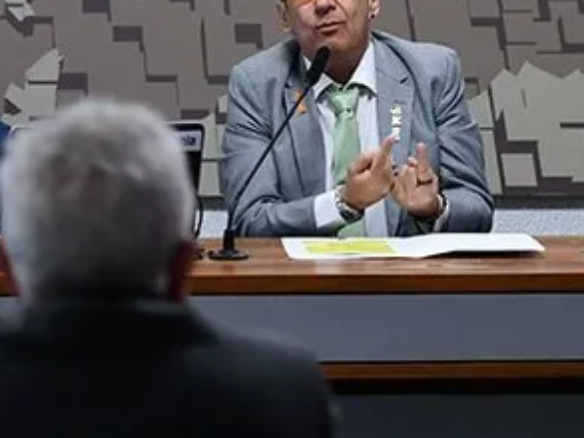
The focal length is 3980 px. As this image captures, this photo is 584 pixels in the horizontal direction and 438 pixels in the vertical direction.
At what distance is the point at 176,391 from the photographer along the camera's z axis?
3139 millimetres

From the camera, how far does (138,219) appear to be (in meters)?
3.31

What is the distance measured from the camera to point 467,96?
30.8 ft

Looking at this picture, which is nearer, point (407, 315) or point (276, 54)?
point (407, 315)

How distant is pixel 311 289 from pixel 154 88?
9.88 ft

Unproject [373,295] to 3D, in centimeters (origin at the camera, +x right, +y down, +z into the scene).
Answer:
(13, 12, 645)

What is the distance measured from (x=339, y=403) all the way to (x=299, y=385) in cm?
329

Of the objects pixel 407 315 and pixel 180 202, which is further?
pixel 407 315

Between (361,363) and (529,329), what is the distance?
287mm

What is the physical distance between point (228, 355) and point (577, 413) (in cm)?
341

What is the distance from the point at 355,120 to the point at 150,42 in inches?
47.7

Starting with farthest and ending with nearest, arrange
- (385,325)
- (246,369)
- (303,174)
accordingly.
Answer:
(303,174) > (385,325) > (246,369)

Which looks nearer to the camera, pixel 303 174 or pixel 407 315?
pixel 407 315

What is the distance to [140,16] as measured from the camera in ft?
30.7

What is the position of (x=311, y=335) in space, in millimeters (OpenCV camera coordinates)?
(32, 188, 6427)

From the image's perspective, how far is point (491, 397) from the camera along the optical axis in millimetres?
6584

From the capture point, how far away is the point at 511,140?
953 cm

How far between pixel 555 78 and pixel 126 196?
6281mm

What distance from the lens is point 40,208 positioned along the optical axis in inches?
131

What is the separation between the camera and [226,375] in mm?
3171

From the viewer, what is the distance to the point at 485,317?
6513 millimetres

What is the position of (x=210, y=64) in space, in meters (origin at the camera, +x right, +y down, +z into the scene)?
(-0.19, -0.36, 9.38)

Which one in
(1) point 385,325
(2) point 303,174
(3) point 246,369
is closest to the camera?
(3) point 246,369
